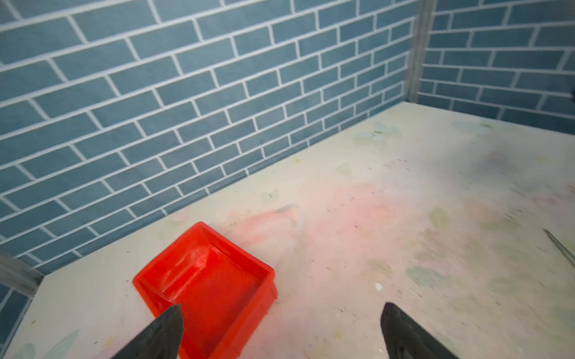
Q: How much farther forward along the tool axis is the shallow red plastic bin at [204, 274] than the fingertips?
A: 7.7 inches
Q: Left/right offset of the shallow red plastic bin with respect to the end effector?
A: 5.2 inches left
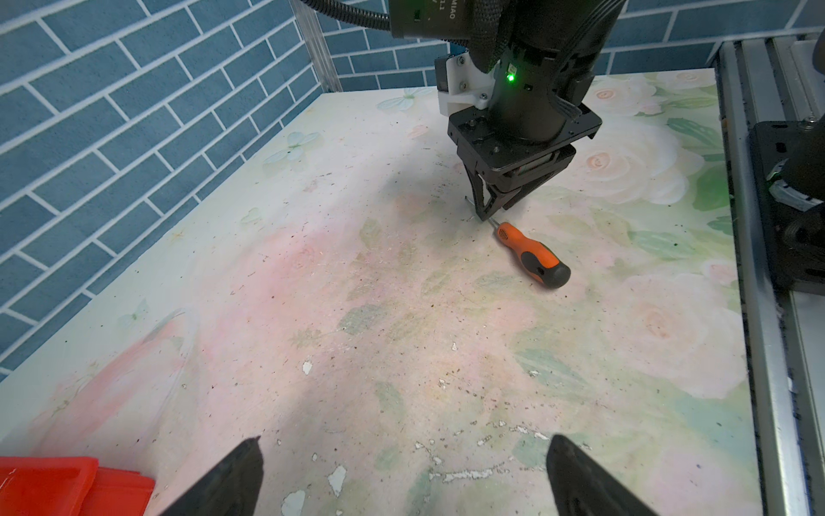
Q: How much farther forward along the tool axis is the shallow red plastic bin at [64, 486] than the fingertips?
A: 2.4 inches
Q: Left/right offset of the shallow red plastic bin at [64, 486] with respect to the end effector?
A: 9.5 inches left
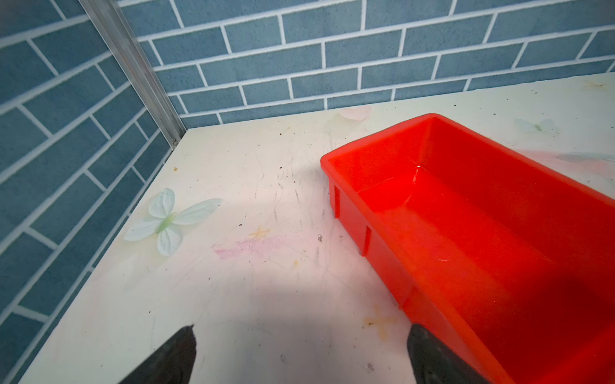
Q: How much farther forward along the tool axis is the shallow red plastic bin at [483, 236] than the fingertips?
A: 3.8 inches
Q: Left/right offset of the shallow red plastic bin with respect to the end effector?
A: 6.5 inches right
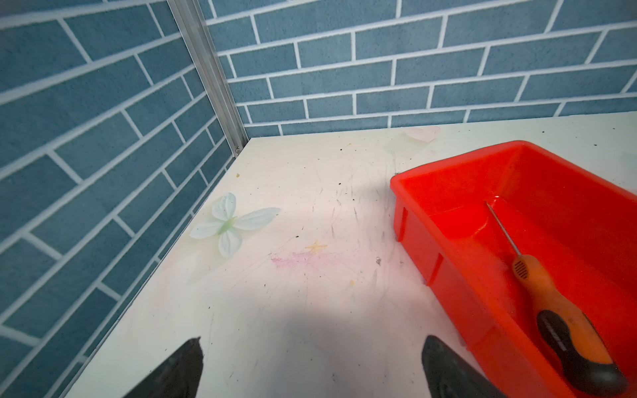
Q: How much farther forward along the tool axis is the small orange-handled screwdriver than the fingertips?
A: 1.1 inches
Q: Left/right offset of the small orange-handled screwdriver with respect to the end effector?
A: 6.2 inches right
